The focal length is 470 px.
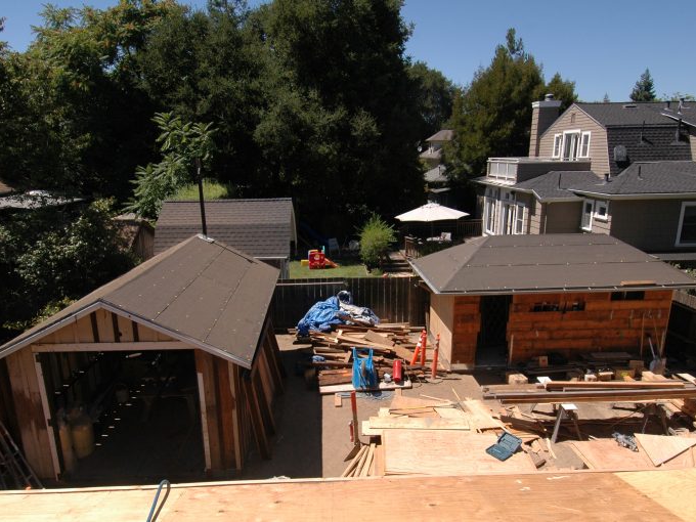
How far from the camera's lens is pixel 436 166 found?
5536cm

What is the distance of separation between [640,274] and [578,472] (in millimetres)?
12578

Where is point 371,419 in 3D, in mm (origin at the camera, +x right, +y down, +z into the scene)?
(474, 3285, 9835)

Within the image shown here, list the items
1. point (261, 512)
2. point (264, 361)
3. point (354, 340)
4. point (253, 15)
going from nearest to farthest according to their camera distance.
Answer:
point (261, 512) < point (264, 361) < point (354, 340) < point (253, 15)

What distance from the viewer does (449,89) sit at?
261 feet

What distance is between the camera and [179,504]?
1.70 m

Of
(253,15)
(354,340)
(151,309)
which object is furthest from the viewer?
(253,15)

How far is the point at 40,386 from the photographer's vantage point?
7919mm

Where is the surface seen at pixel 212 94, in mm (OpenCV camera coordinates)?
(-7929, -9706, 27522)

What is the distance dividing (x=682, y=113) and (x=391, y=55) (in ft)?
51.3

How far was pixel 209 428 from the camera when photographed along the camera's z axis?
324 inches

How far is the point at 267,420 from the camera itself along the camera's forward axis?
9978 mm

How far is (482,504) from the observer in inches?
63.7

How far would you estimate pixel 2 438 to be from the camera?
26.2ft

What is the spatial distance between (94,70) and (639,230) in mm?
31056

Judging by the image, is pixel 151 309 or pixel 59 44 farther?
pixel 59 44

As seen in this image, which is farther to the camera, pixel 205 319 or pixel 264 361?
pixel 264 361

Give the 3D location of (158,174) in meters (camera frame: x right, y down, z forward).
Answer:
(-10.80, -4.91, 26.75)

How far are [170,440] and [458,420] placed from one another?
19.3 feet

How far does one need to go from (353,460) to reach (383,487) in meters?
7.63

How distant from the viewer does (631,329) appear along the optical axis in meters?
12.7

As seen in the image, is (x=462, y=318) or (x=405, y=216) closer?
(x=462, y=318)

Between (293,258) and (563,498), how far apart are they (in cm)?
2527
